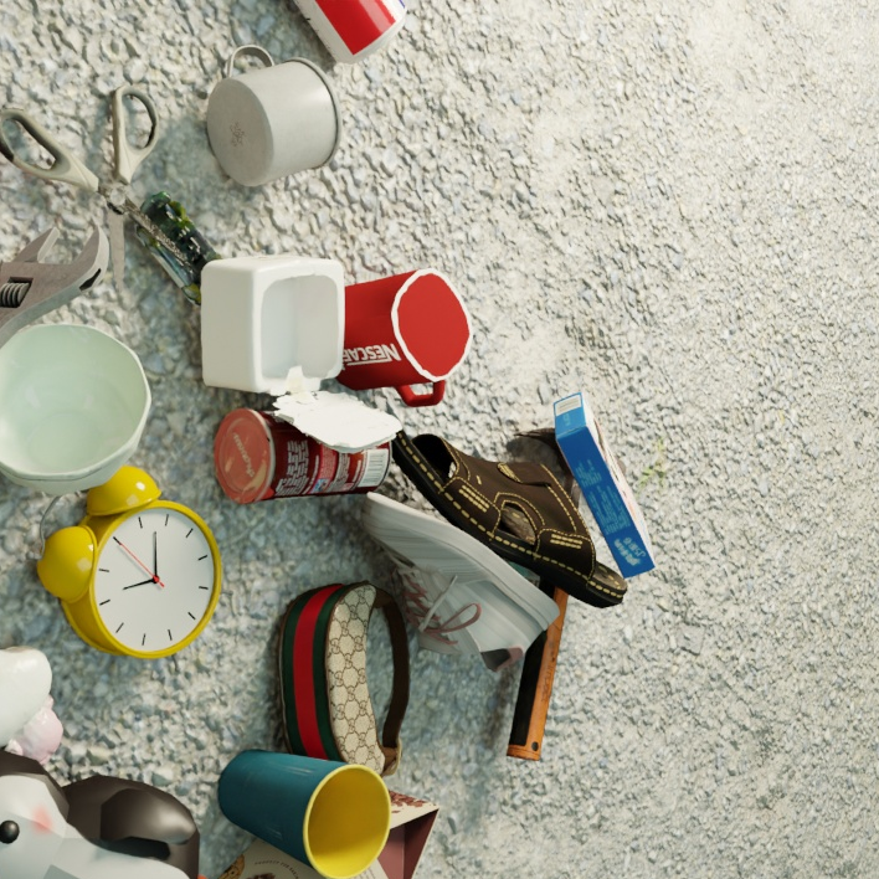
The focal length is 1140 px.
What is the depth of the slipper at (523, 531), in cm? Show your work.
Edges: (397, 434), (626, 589)
True span across the view ≈ 23.3 cm
Span in pixels = sqrt((626 - 397)^2 + (589 - 434)^2) = 277 px
Depth = focal length * true span / span in pixels = 1140 * 23.3 / 277 = 95.9 cm
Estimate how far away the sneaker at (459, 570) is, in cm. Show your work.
Edges: (366, 496), (545, 628)
True span across the view ≈ 18.2 cm
Span in pixels = sqrt((545 - 366)^2 + (628 - 496)^2) = 222 px
Depth = focal length * true span / span in pixels = 1140 * 18.2 / 222 = 93.5 cm
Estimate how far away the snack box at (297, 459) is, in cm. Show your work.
Edges: (213, 456), (390, 456)
True span across the view ≈ 13.6 cm
Span in pixels = 390 - 213 = 177 px
Depth = focal length * true span / span in pixels = 1140 * 13.6 / 177 = 87.6 cm
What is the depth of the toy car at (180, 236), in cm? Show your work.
Edges: (151, 194), (198, 304)
True span across the view ≈ 8.7 cm
Span in pixels = sqrt((198 - 151)^2 + (304 - 194)^2) = 120 px
Depth = focal length * true span / span in pixels = 1140 * 8.7 / 120 = 82.7 cm
